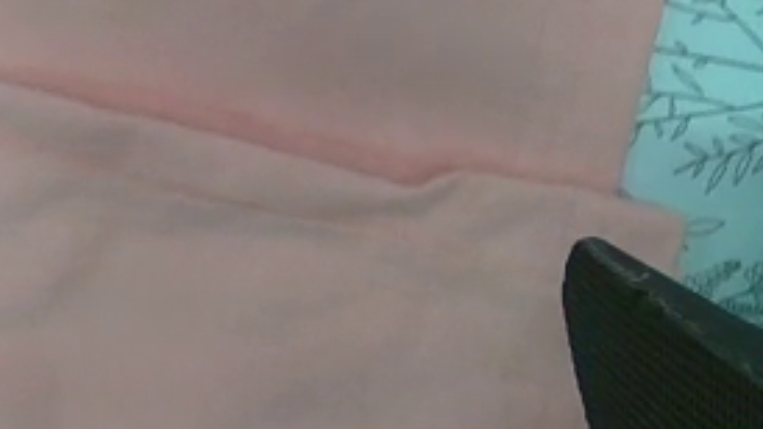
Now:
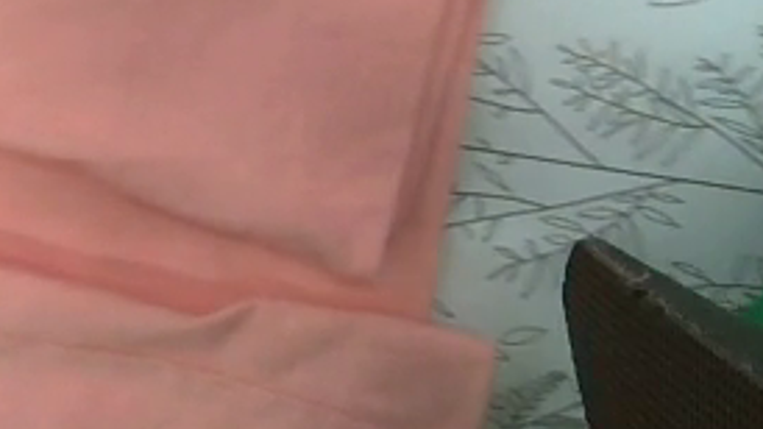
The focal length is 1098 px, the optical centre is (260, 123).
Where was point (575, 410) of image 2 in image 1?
[745, 297]
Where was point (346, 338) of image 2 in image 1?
[541, 225]
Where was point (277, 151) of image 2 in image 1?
[486, 49]
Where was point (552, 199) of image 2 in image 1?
[740, 100]
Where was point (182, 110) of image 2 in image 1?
[399, 7]
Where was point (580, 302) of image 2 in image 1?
on the gripper
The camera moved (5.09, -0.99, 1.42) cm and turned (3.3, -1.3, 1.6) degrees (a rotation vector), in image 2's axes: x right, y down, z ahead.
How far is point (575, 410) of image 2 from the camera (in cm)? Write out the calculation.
Match in image 1: (745, 297)
Lens distortion: small
Corrected for the turn = (745, 297) rotated by (-3.3, 1.3, -1.6) degrees = (786, 350)
Disparity in x = 786 - 575 = 211 px
Pixels from centre = 786 - 260 = 526 px
Depth = (focal length * move right - pixels from centre * move ahead) / disparity = (1098 * 5.09 - 526 * 1.42) / 211 = (5588.82 - 746.92) / 211 = 4841.9 / 211 = 22.9 cm
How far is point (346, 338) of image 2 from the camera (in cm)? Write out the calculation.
Match in image 1: (541, 225)
Lens distortion: small
Corrected for the turn = (541, 225) rotated by (-3.3, 1.3, -1.6) degrees = (573, 282)
Disparity in x = 573 - 346 = 227 px
Pixels from centre = 573 - 260 = 313 px
Depth = (focal length * move right - pixels from centre * move ahead) / disparity = (1098 * 5.09 - 313 * 1.42) / 227 = (5588.82 - 444.46) / 227 = 5144.36 / 227 = 22.7 cm
